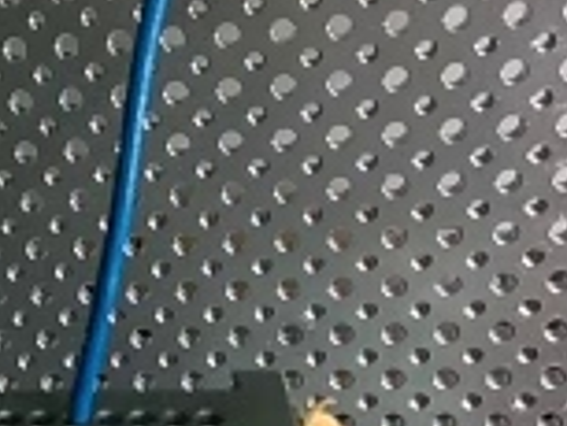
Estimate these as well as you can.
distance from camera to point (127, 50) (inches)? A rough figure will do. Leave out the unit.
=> 16
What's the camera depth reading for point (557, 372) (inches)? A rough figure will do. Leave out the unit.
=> 18
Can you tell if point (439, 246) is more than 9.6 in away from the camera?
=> Yep
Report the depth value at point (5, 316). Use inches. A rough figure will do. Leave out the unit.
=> 18
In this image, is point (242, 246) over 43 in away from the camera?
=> Nope
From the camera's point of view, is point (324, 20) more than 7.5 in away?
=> Yep
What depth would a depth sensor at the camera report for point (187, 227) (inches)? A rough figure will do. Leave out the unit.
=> 17
